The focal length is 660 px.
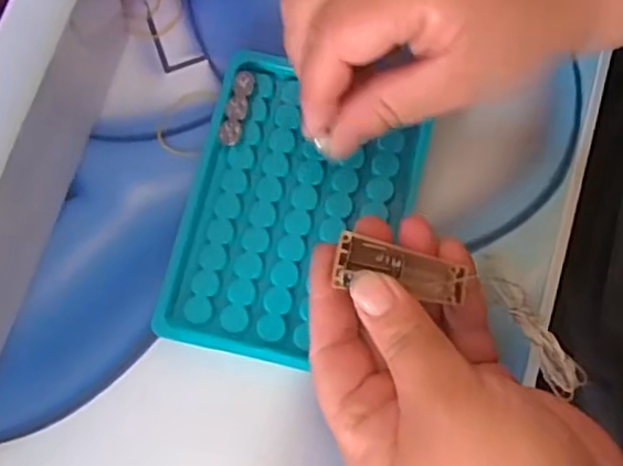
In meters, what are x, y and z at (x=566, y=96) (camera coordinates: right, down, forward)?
(0.110, -0.059, 0.286)

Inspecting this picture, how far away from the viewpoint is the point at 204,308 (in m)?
0.28

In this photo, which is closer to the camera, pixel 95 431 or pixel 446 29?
pixel 446 29

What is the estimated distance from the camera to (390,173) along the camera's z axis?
0.953ft

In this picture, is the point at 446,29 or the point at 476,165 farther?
the point at 476,165

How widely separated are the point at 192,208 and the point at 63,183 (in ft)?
0.20

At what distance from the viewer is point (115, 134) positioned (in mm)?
302

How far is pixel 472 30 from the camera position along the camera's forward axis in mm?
222

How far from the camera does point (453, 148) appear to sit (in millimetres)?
291

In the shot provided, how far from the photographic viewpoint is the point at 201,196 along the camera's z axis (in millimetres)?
287

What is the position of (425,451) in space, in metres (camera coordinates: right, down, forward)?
(0.035, 0.068, 0.206)

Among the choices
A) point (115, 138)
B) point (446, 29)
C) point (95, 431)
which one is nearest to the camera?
point (446, 29)

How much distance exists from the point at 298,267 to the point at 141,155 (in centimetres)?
8.9

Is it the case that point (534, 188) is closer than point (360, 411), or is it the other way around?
point (360, 411)

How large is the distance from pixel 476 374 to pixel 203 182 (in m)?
0.14

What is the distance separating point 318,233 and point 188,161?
0.225 ft

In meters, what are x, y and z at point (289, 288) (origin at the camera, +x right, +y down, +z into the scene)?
(-0.009, 0.023, 0.279)

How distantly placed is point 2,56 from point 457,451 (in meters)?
0.17

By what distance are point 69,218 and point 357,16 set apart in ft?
0.51

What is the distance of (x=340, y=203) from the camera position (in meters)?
0.29

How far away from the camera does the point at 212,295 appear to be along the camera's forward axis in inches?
10.93

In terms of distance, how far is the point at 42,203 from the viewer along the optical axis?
0.944 feet

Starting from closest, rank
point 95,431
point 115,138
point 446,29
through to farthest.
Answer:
point 446,29 → point 95,431 → point 115,138
